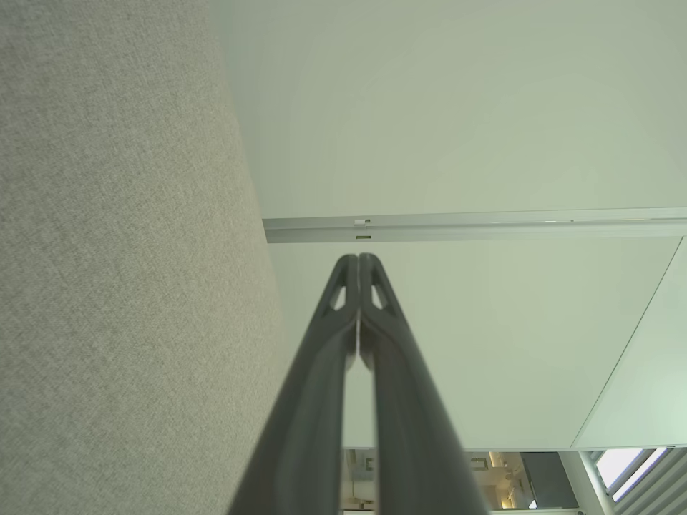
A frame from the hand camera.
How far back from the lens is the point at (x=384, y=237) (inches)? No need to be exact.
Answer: 30 in
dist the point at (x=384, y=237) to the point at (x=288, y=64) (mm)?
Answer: 392 mm
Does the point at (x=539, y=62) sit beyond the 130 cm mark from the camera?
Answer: No
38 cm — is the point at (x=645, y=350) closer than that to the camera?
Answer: No
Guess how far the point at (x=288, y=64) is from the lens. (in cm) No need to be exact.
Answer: 60 cm
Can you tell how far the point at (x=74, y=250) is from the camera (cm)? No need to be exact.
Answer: 17 cm
